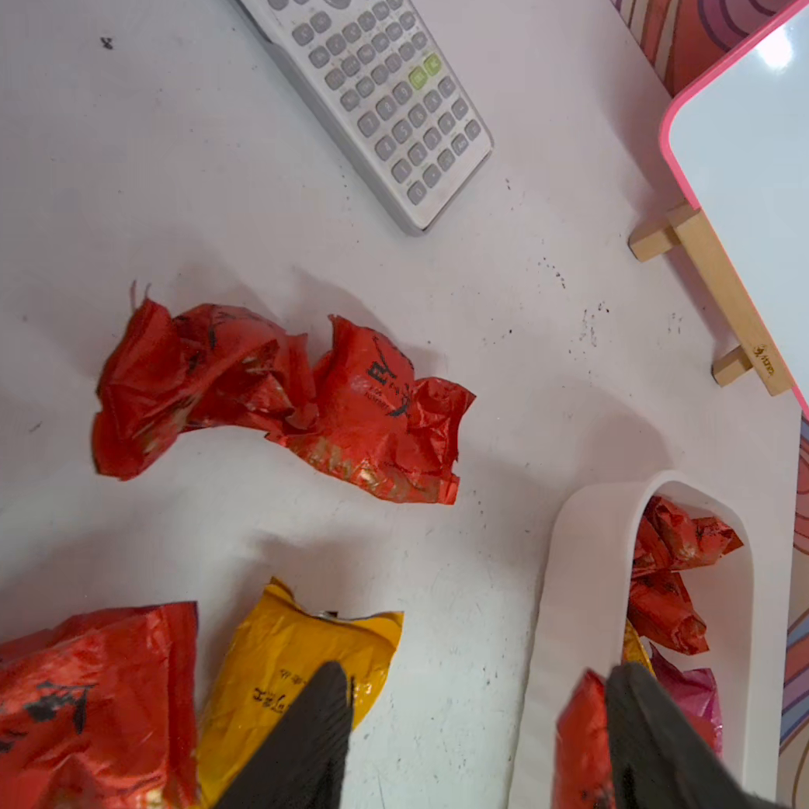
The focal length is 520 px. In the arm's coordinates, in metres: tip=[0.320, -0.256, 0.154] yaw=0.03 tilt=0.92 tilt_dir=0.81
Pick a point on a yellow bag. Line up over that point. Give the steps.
Yellow bag: at (286, 640)
Where the gripper would land: (223, 576)
Offset right in the picture ≈ 0.012 m
Offset up in the picture ≈ -0.018 m
Picture right, in the arm's axes = (cos(yaw), sin(yaw)) = (cos(0.03), sin(0.03)) = (1.000, 0.030)
Picture up, in the arm's axes = (-sin(yaw), cos(yaw)) = (-0.030, 1.000)
Move = offset right × picture right + offset up × picture up = 0.012 × (1.000, 0.030) + (-0.018) × (-0.030, 1.000) = (0.013, -0.018) m
New position = tip + move = (0.320, -0.256) + (0.013, -0.018) = (0.333, -0.274) m
Length of the move = √(0.013² + (-0.018)²) = 0.022 m
Lined up before moving (within 0.02 m)? 0.022 ≥ 0.02, so no
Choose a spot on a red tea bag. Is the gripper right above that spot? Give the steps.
Red tea bag: at (664, 616)
Where the gripper would land: (223, 576)
Offset right in the picture ≈ 0.252 m
Offset up in the picture ≈ -0.050 m
Picture right, in the arm's axes = (cos(yaw), sin(yaw)) = (cos(0.03), sin(0.03)) = (1.000, 0.030)
Picture up, in the arm's axes = (-sin(yaw), cos(yaw)) = (-0.030, 1.000)
Move = offset right × picture right + offset up × picture up = 0.252 × (1.000, 0.030) + (-0.050) × (-0.030, 1.000) = (0.254, -0.042) m
New position = tip + move = (0.320, -0.256) + (0.254, -0.042) = (0.574, -0.298) m
Length of the move = √(0.254² + (-0.042)²) = 0.257 m
Lined up (within 0.02 m)? 0.257 ≥ 0.02, so no
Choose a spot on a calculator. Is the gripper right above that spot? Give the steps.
Calculator: at (348, 38)
Where the gripper would land: (223, 576)
Offset right in the picture ≈ 0.032 m
Offset up in the picture ≈ 0.214 m
Picture right, in the arm's axes = (cos(yaw), sin(yaw)) = (cos(0.03), sin(0.03)) = (1.000, 0.030)
Picture up, in the arm's axes = (-sin(yaw), cos(yaw)) = (-0.030, 1.000)
Move = offset right × picture right + offset up × picture up = 0.032 × (1.000, 0.030) + 0.214 × (-0.030, 1.000) = (0.026, 0.215) m
New position = tip + move = (0.320, -0.256) + (0.026, 0.215) = (0.346, -0.041) m
Length of the move = √(0.026² + 0.215²) = 0.217 m
Lined up (within 0.02 m)? 0.217 ≥ 0.02, so no
